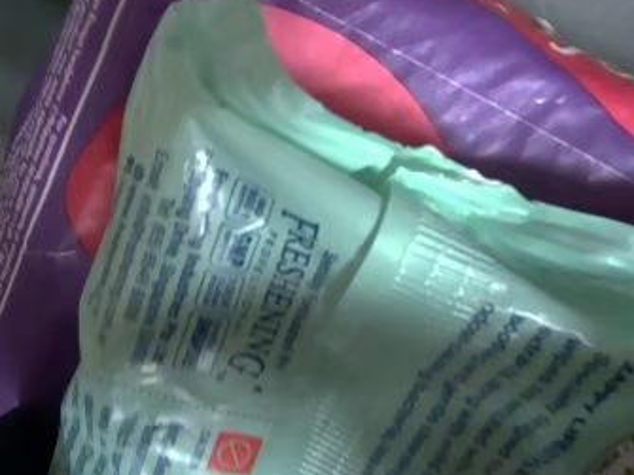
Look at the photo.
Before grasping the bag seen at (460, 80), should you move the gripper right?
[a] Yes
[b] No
[a] Yes
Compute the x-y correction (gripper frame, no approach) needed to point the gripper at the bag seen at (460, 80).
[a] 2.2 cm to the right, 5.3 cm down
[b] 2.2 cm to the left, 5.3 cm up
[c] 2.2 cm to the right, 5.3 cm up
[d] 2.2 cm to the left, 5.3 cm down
[c] 2.2 cm to the right, 5.3 cm up
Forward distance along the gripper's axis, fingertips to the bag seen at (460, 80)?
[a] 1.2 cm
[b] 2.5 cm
[a] 1.2 cm
